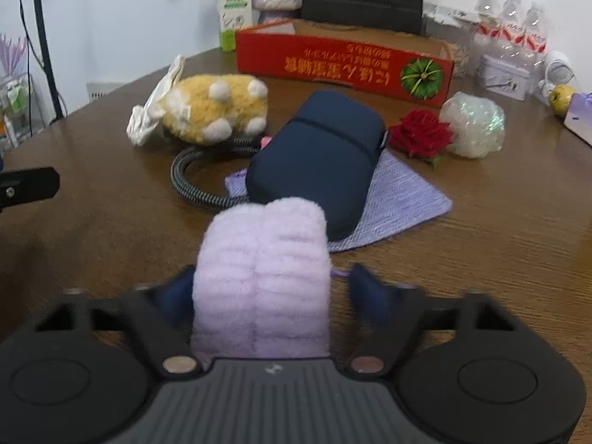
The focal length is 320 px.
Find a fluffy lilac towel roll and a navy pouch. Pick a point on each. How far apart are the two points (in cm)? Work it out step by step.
Fluffy lilac towel roll: pixel (262, 273), depth ≈ 11.6 cm
Navy pouch: pixel (317, 157), depth ≈ 19.4 cm
Gap across the image ≈ 6.1 cm
Depth gap = 19.4 - 11.6 = 7.8 cm
Straight-line distance = √(gap across the image² + depth gap²) = √(6.1² + 7.8²) = 9.9 cm
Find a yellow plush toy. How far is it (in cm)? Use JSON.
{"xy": [214, 110], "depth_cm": 22.3}
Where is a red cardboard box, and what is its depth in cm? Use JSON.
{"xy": [343, 67], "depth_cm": 41.1}
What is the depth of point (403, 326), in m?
0.069
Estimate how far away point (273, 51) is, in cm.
44.0
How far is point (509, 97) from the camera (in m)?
0.484
